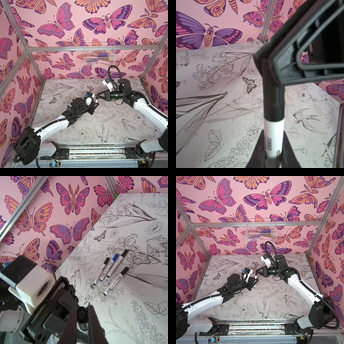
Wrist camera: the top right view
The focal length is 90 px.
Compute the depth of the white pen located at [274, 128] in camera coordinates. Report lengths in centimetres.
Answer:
5.9
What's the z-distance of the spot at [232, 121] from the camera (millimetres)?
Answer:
313
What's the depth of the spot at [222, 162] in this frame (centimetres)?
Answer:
24.8
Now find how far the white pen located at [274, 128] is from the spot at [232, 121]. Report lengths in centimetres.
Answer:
28.4
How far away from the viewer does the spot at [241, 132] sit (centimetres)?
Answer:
30.0
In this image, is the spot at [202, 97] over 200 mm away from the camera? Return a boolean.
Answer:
True
